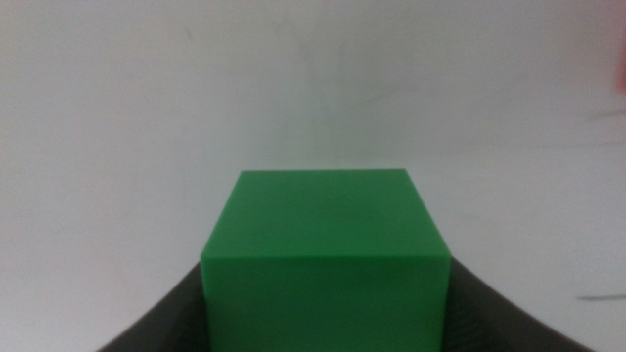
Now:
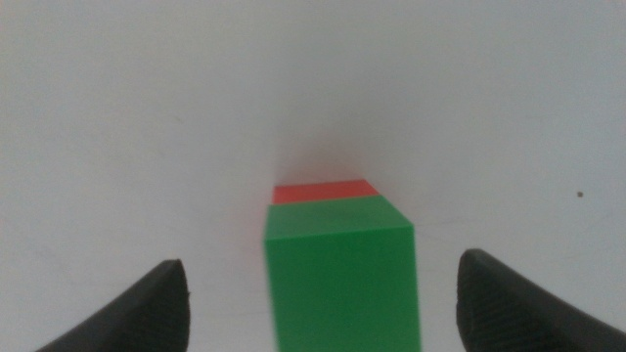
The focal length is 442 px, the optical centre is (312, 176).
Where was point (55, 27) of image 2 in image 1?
out of view
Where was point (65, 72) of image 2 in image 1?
out of view
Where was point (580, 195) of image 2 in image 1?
out of view
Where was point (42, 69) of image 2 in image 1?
out of view
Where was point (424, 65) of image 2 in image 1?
out of view
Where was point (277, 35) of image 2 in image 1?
out of view
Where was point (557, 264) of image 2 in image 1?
out of view
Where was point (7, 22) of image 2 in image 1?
out of view
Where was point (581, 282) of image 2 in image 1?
out of view
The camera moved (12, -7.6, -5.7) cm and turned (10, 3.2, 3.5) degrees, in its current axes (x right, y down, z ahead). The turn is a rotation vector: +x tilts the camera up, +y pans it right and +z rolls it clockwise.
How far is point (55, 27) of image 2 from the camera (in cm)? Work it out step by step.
In image 1: out of view, so can't triangulate
Depth by eye: about 19.7 cm
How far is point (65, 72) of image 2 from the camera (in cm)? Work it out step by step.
In image 1: out of view, so can't triangulate
Depth by eye: about 20.0 cm
